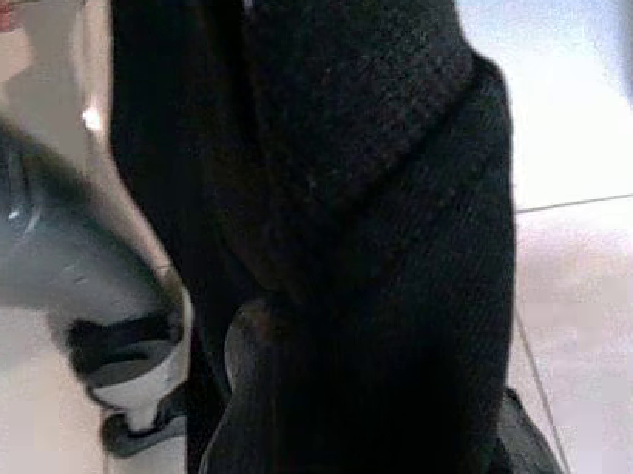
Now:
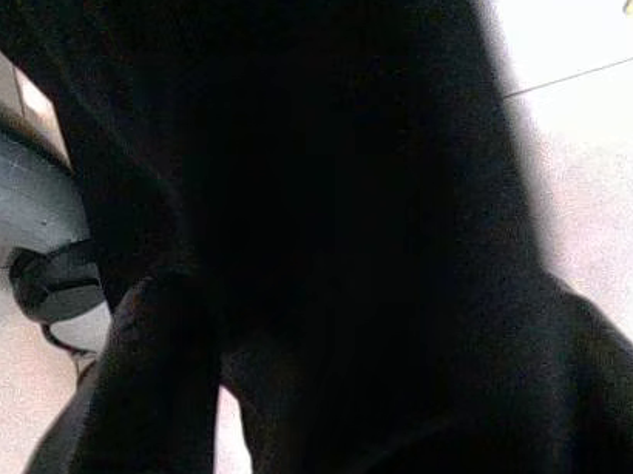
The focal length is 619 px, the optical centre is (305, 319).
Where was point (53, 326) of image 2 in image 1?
[99, 389]
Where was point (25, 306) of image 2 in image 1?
[76, 370]
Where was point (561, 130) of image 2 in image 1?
[605, 246]
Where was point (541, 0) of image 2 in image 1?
[599, 116]
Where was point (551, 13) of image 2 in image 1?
[608, 130]
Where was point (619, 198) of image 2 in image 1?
out of view
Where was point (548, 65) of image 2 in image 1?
[600, 180]
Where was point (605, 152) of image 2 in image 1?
out of view
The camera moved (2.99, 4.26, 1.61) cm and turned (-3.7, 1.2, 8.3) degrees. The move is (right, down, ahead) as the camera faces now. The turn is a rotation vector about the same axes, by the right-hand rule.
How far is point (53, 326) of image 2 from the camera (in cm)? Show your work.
Same point in image 1: (99, 389)
Lens distortion: small
Without the rotation = (99, 389) rotated by (3.7, -1.2, -8.3) degrees = (95, 379)
Parallax in y = 379 - 326 = 53 px
Pixels from centre = 379 - 319 = 60 px
Depth = (focal length * move down - pixels from centre * move ahead) / parallax = (619 * 4.26 - 60 * 1.61) / 53 = (2636.94 - 96.6) / 53 = 2540.34 / 53 = 47.9 cm
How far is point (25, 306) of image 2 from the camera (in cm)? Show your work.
Same point in image 1: (76, 370)
Lens distortion: small
Without the rotation = (76, 370) rotated by (3.7, -1.2, -8.3) degrees = (69, 364)
Parallax in y = 364 - 306 = 58 px
Pixels from centre = 364 - 319 = 45 px
Depth = (focal length * move down - pixels from centre * move ahead) / parallax = (619 * 4.26 - 45 * 1.61) / 58 = (2636.94 - 72.45) / 58 = 2564.49 / 58 = 44.2 cm
